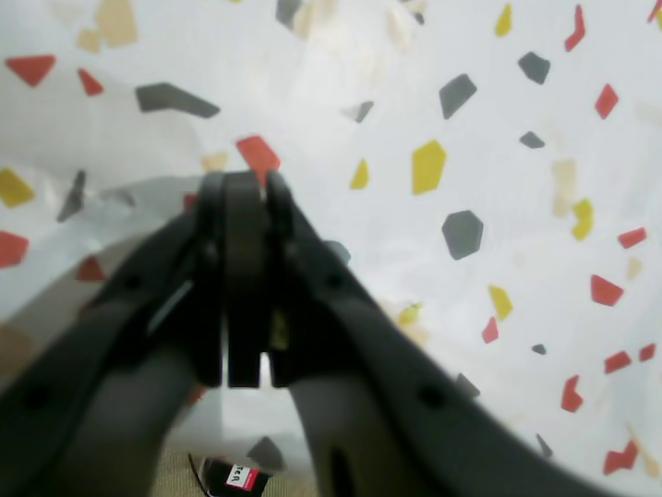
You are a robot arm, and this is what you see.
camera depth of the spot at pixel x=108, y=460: 6.7 cm
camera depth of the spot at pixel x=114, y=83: 10.6 cm
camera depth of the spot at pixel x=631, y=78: 16.4 cm
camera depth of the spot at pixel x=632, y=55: 16.2 cm
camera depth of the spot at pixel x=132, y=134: 11.0 cm
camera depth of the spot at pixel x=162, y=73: 11.0 cm
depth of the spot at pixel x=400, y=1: 13.1 cm
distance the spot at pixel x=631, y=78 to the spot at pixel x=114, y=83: 14.8 cm
